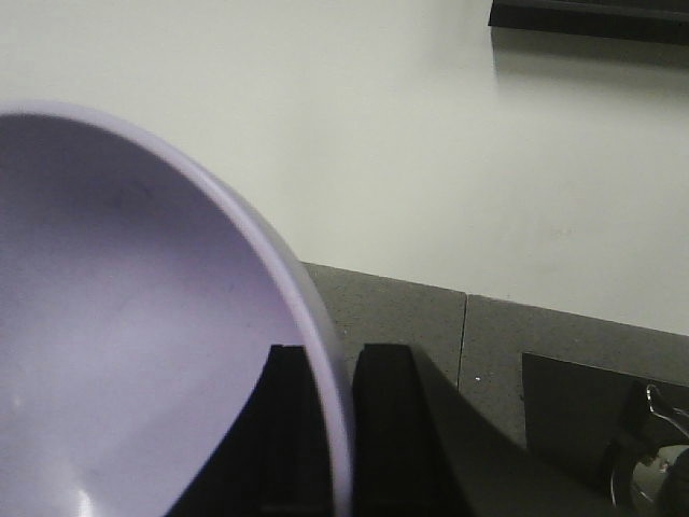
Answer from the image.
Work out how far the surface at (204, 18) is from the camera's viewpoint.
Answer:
about 60.3 cm
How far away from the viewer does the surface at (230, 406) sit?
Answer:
about 14.7 cm
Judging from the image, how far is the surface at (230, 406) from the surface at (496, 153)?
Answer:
about 50.0 cm
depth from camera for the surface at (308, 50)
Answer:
about 58.8 cm
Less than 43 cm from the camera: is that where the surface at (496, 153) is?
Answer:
no
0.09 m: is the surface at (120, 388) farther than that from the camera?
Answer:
yes
